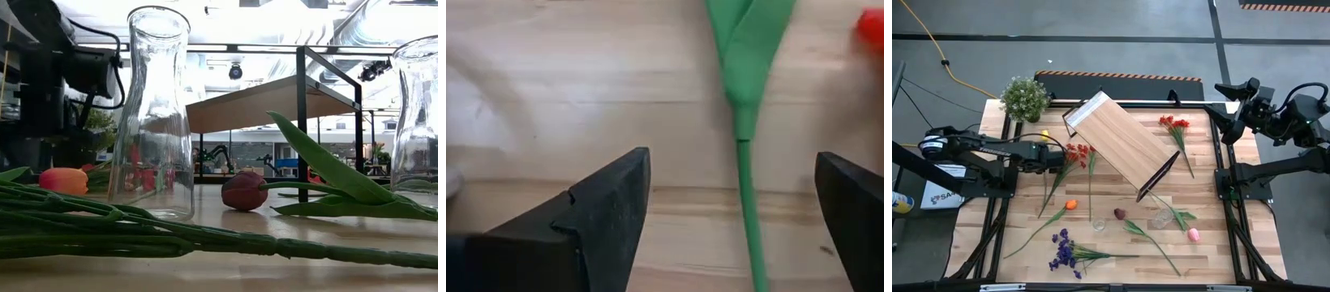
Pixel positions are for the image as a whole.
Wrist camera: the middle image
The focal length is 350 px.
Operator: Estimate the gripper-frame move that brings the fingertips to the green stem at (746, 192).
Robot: Shift 0.003 m right, 0.009 m down and 0.001 m back.
